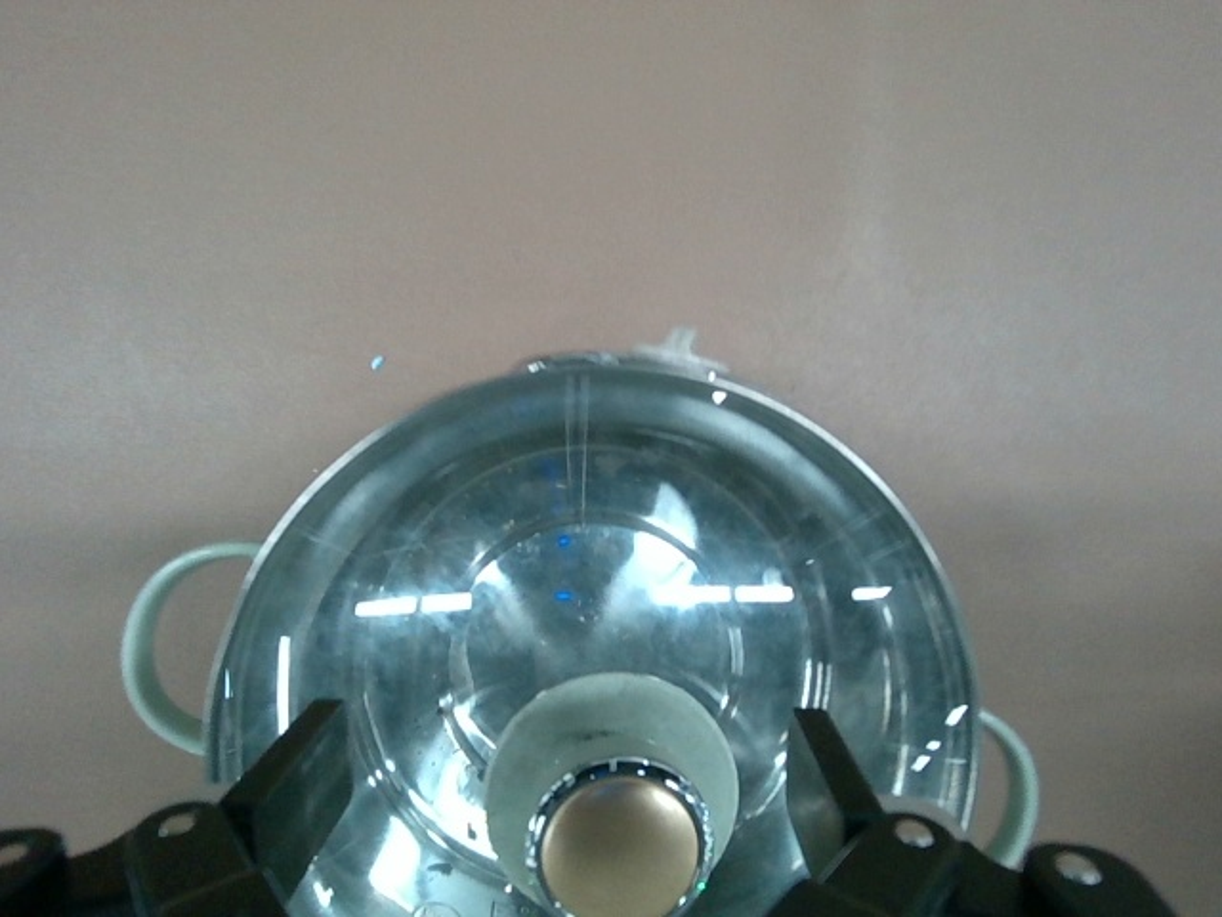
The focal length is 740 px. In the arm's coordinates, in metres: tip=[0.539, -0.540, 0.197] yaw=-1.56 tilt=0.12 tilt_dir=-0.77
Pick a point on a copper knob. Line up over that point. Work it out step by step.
Copper knob: at (615, 845)
Going straight down, the gripper lands at: (568, 711)
Offset right in the image ≈ 0.010 m
Offset up in the image ≈ -0.026 m
Image right, in the arm's axes = (cos(yaw), sin(yaw)) = (cos(-1.56), sin(-1.56)) = (0.011, -1.000)
Image up, in the arm's axes = (-sin(yaw), cos(yaw)) = (1.000, 0.011)
Move = offset right · image right + offset up · image up = 0.010 · (0.011, -1.000) + (-0.026) · (1.000, 0.011) = (-0.026, -0.010) m
Target = tip + move = (0.539, -0.540) + (-0.026, -0.010) = (0.513, -0.550) m
Distance to move = √((-0.026)² + (-0.010)²) = 0.028 m
Lined up already (within 0.02 m)? 0.028 ≥ 0.02, so no
